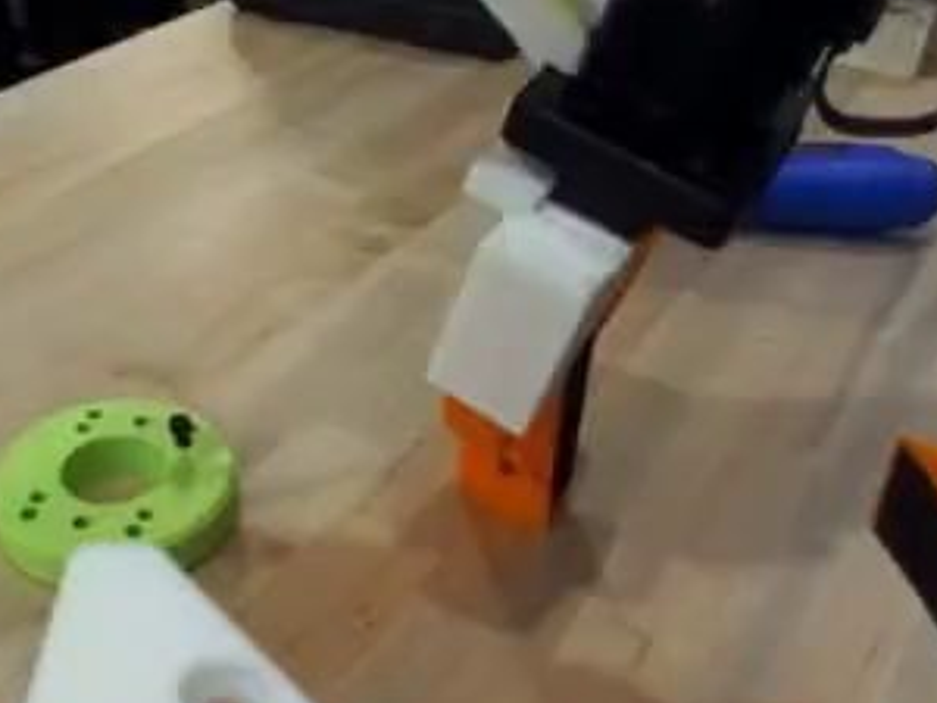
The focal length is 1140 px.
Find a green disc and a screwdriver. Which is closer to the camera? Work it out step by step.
Green disc: at (117, 473), depth ~ 43.4 cm
Screwdriver: at (854, 189), depth ~ 57.8 cm
Depths: 43.4 < 57.8
Closer to the camera: green disc
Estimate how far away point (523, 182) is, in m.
0.311
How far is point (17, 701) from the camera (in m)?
0.358
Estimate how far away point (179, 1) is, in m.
2.661
